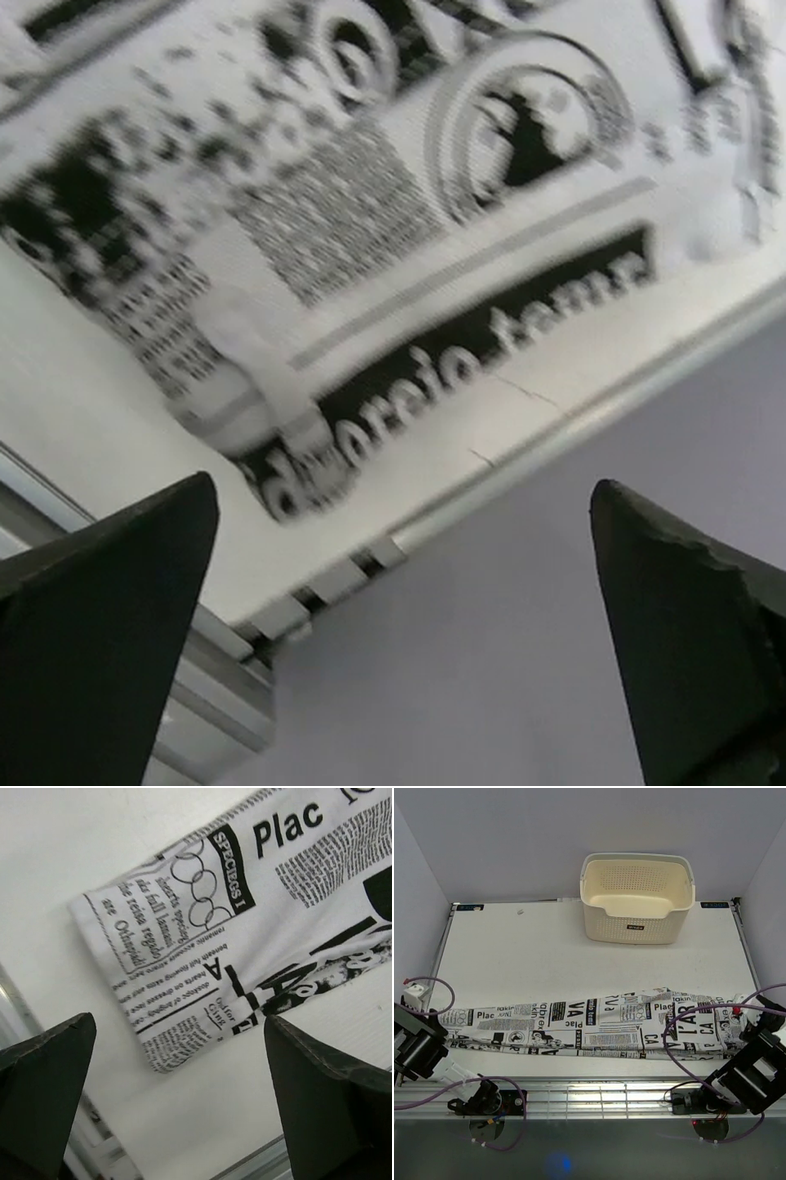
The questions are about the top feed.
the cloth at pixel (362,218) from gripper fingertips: 7 cm
